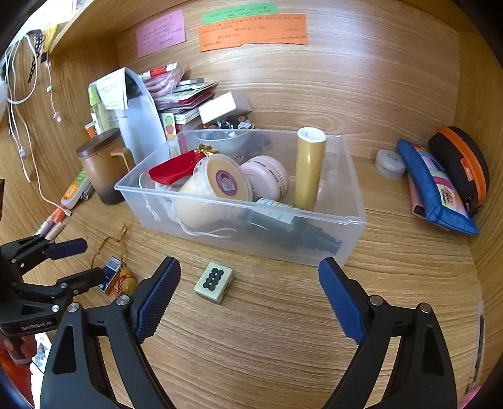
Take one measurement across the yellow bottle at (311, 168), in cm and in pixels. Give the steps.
True span ≈ 2.4 cm
Opposite edges: (295, 168), (321, 169)
Span in the image = √((321 − 295)² + (169 − 168)²) = 26 px
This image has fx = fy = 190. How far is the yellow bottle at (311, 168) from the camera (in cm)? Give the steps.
Distance = focal length × true span / span in the image = 190 × 2.4 / 26 = 17.5 cm
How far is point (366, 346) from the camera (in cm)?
4.3
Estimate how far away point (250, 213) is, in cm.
14.9
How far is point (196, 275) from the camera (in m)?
0.186
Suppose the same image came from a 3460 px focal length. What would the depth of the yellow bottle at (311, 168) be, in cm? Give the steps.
Distance = focal length × true span / span in the image = 3460 × 2.4 / 26 = 319.4 cm
